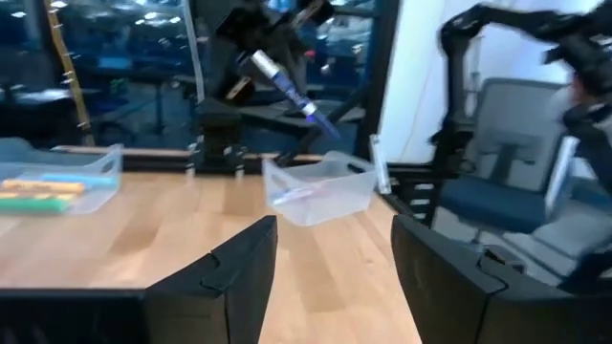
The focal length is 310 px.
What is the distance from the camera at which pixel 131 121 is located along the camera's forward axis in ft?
10.039

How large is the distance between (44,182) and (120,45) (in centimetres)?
297.2

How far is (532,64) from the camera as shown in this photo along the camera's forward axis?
2.384 m

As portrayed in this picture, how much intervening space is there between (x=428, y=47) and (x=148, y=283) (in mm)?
3337

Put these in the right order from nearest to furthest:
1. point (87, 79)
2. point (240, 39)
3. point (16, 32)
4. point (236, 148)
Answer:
point (240, 39), point (236, 148), point (16, 32), point (87, 79)

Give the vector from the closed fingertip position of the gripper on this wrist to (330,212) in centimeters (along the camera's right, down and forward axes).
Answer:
(2.8, 4.7, 43.8)

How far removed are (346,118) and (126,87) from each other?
292.9cm

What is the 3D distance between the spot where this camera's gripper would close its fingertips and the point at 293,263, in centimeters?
33.3

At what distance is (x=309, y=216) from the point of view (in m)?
0.519

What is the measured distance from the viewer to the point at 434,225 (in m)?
0.890

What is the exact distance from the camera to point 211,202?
57.7 centimetres

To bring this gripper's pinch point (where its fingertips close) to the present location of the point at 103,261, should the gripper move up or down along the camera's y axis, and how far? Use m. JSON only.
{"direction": "down", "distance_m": 0.090}

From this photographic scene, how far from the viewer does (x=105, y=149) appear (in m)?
0.786

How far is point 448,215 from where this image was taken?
1652 mm

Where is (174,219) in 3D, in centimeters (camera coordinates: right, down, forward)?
(-21.8, 7.2, 50.2)

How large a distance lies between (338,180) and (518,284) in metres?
0.466

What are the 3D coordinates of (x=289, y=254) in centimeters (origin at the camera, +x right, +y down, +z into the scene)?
(-2.8, 11.4, 44.4)

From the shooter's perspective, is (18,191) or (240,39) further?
(18,191)

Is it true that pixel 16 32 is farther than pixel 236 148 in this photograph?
Yes

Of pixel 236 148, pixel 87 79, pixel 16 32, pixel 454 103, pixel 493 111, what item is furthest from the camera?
pixel 87 79

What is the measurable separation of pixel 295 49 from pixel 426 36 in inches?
122.67

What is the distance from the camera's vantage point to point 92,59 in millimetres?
2850

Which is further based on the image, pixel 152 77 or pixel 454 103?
pixel 152 77

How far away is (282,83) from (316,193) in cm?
19.9

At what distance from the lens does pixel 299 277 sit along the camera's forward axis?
0.398 m

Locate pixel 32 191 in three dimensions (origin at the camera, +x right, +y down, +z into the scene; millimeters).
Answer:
(-436, 26, 485)

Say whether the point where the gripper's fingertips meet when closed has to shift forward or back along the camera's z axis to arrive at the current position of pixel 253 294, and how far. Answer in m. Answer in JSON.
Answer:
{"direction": "back", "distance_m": 0.035}
